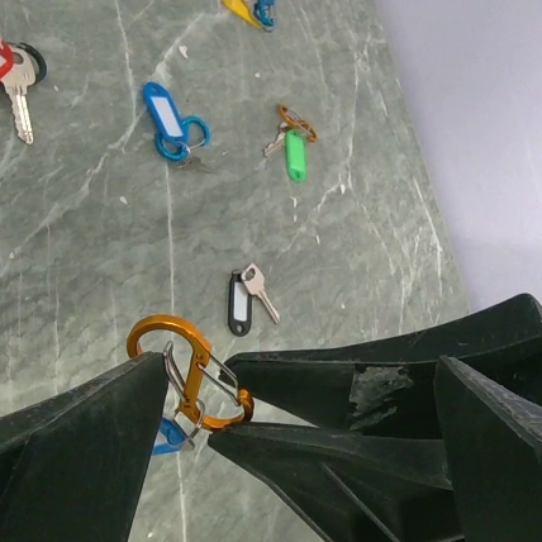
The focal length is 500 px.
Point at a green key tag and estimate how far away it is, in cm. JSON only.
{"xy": [296, 146], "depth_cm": 45.5}
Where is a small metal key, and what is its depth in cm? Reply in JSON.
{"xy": [251, 275], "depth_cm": 39.1}
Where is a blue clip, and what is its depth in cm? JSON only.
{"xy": [172, 127], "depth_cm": 34.7}
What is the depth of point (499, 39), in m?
0.61
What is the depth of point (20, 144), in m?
0.28
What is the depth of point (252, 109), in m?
0.42
